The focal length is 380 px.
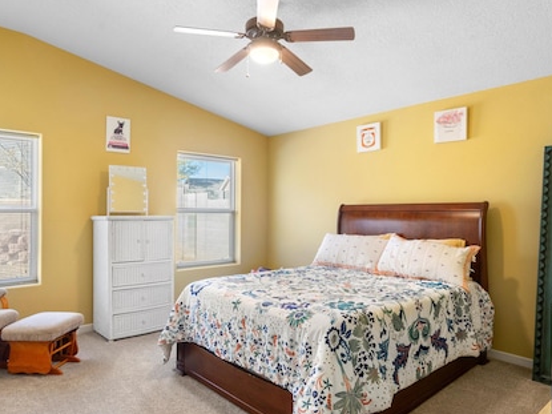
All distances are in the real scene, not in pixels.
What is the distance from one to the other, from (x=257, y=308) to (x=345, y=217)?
2.30 meters

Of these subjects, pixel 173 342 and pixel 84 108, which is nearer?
pixel 173 342

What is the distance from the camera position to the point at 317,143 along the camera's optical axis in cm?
481

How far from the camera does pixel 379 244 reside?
3.66 metres

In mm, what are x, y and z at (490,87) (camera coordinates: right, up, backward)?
(1876, 1044, -3366)

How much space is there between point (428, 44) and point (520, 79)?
0.95 m

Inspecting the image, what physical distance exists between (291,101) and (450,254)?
229 centimetres

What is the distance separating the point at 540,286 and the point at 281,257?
3.05 m

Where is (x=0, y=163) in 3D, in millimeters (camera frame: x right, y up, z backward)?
(-2604, 411, -3560)

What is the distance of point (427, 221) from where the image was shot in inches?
143

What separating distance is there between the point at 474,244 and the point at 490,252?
0.20m

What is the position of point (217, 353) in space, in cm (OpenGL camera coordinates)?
(-39, -99, -252)

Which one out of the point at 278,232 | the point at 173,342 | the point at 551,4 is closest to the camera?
the point at 551,4

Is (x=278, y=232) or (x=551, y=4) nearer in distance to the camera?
(x=551, y=4)

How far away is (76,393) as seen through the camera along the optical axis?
8.52ft

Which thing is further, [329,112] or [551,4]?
[329,112]

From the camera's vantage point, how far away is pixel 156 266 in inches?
155

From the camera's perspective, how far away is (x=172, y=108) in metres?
4.54

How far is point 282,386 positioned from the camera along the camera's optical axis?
2.09 m

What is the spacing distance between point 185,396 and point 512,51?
11.2 ft

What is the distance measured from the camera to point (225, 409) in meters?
2.40

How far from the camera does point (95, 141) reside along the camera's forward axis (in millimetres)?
3983

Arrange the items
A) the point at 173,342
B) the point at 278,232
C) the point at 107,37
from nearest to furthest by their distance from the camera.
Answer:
the point at 173,342, the point at 107,37, the point at 278,232
